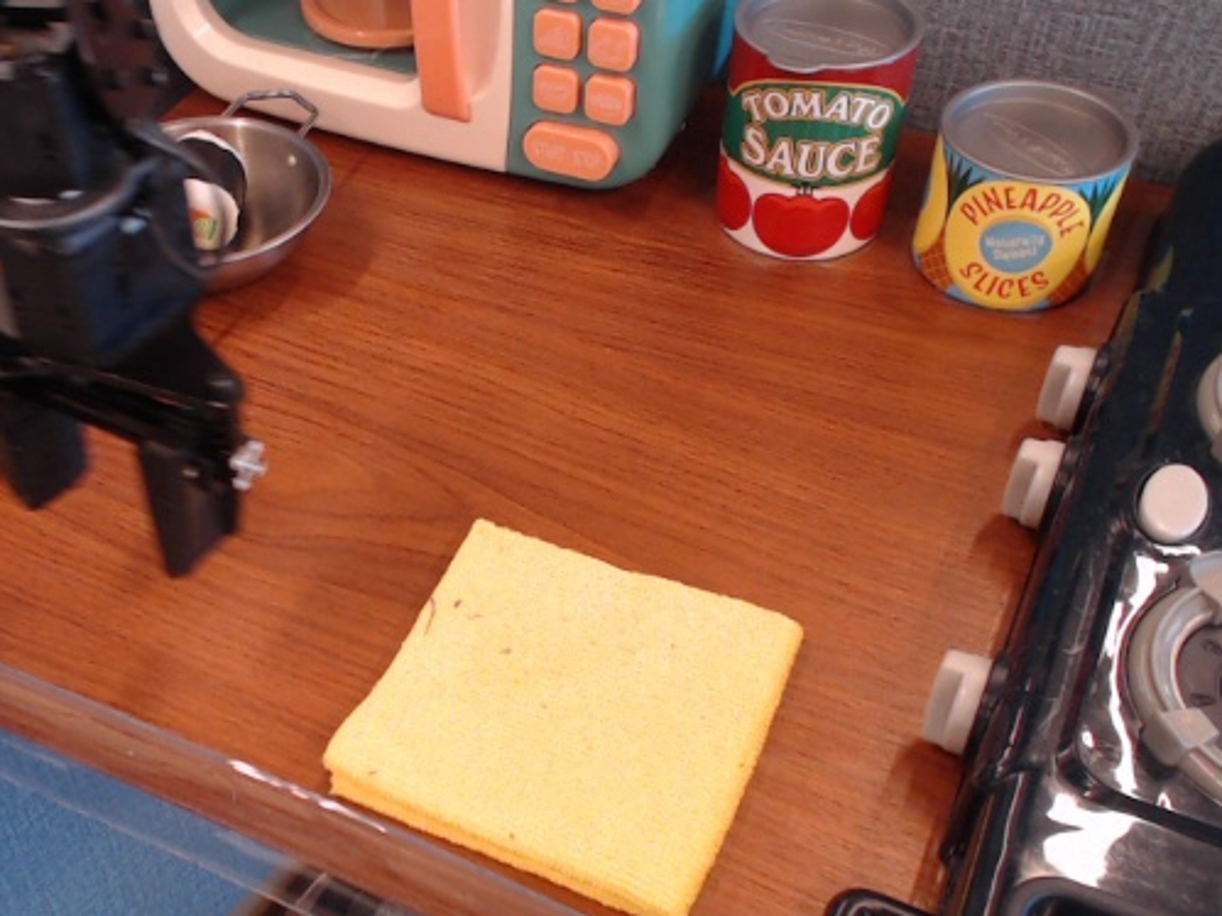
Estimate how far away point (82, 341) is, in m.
0.37
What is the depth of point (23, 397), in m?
0.41
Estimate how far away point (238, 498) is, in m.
0.41
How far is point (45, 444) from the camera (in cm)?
42.9
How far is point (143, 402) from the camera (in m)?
0.39
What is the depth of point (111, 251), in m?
0.36
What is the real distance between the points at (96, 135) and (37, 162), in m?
0.02
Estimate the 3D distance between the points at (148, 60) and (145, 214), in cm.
3.7
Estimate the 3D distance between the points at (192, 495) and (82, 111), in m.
0.10
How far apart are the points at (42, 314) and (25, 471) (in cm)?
7.0
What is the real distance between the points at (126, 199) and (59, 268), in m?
0.02
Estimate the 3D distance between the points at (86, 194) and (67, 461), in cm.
11.5
